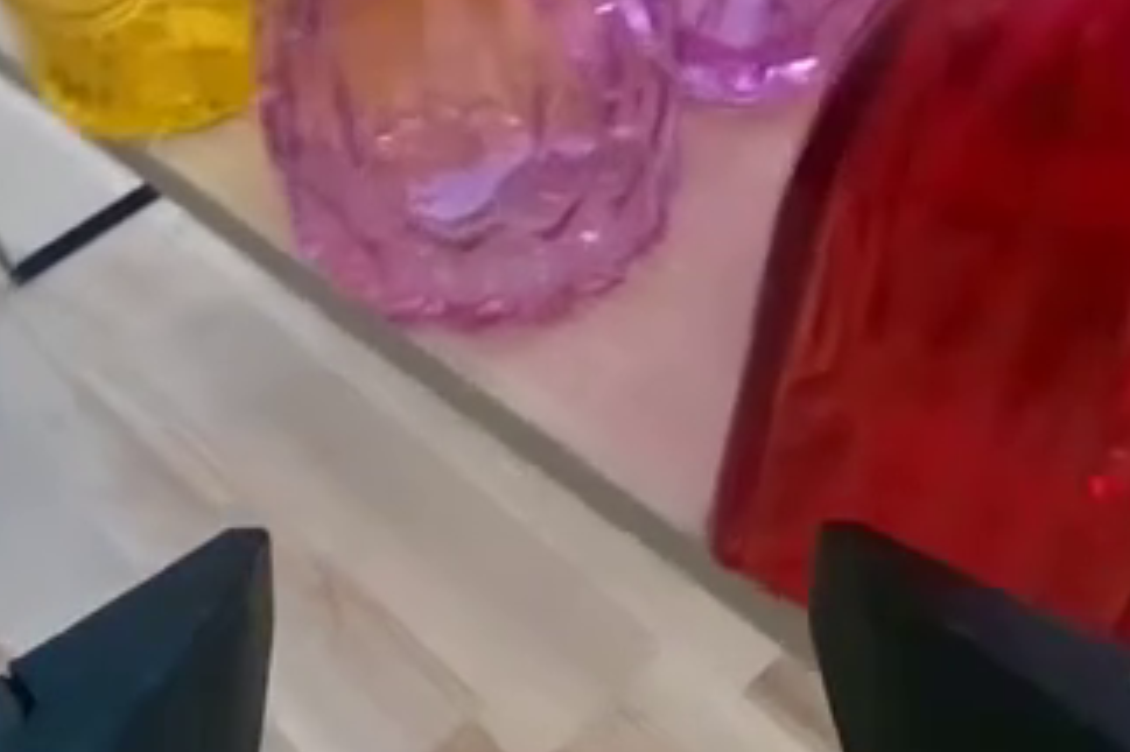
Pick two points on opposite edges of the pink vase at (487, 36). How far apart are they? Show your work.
Real size ≈ 5.5 cm
Edges: (264, 36), (652, 36)
Apparent size = 652 - 264 = 388 px
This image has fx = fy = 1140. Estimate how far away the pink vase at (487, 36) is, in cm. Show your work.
Depth = focal length · real size / apparent size = 1140 · 5.5 / 388 = 16.2 cm
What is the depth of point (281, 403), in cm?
37.7
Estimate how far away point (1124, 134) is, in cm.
8.6
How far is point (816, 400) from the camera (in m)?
0.12
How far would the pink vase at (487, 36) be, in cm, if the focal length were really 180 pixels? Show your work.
Depth = focal length · real size / apparent size = 180 · 5.5 / 388 = 2.6 cm
